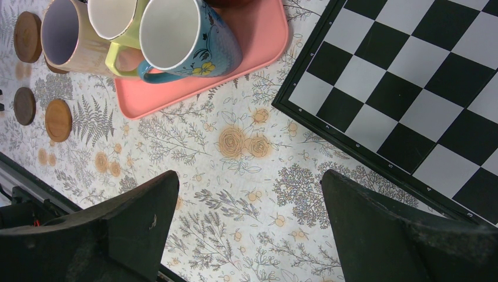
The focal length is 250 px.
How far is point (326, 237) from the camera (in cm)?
29.5
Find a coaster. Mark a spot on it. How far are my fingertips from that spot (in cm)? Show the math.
Where the fingertips would meet: at (250, 175), depth ≈ 14.9 cm
Coaster: at (57, 116), depth ≈ 52.7 cm
Ahead = object depth - fingertip depth = 52.7 - 14.9 = 37.8 cm
Right of the fingertips ≈ -40.6 cm
Down from the fingertips ≈ -7.7 cm
Distance = √(ahead² + right² + down²) = √(37.8² + (-40.6)² + (-7.7)²) = 56.0 cm
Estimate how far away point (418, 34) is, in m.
0.228
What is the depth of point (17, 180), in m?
0.627
